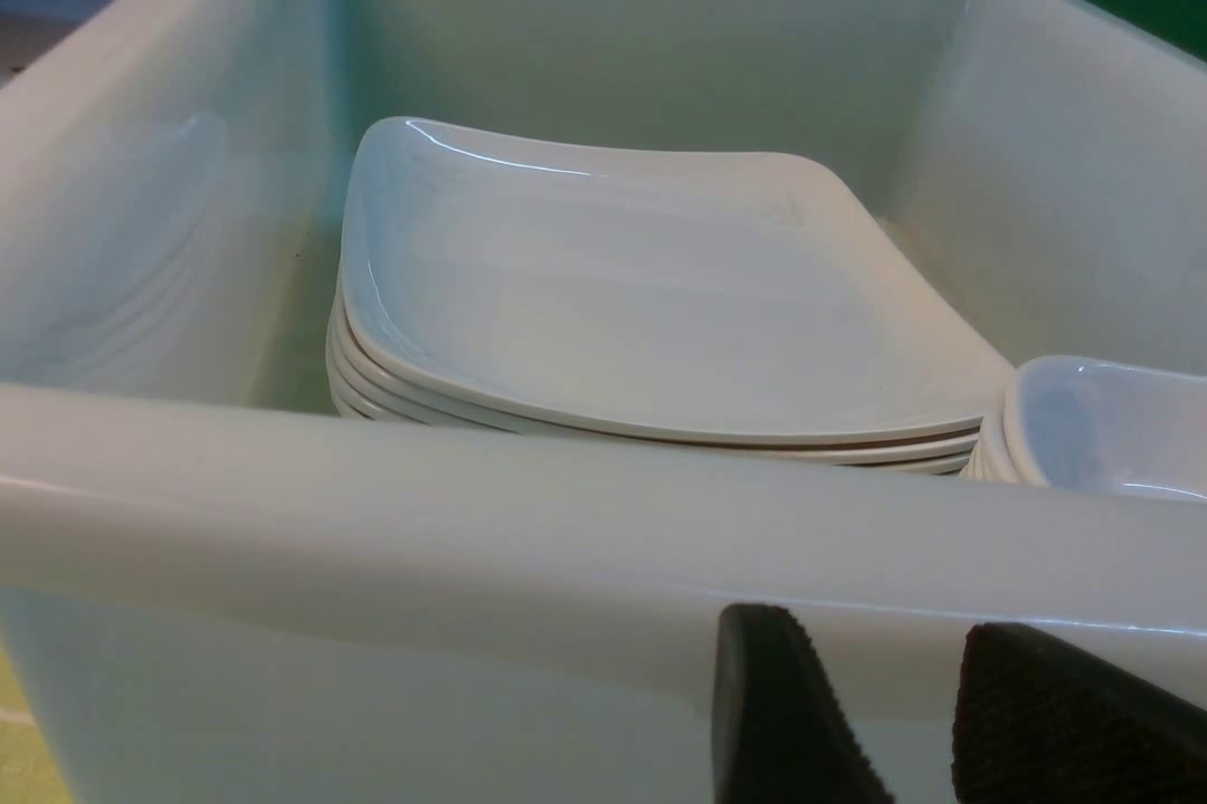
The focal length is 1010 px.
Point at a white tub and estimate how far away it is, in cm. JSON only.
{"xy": [362, 612], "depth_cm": 12.3}
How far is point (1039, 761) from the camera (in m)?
0.097
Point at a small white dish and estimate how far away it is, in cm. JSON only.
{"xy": [646, 294], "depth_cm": 40.1}
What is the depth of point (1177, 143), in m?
0.378
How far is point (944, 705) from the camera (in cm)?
12.2
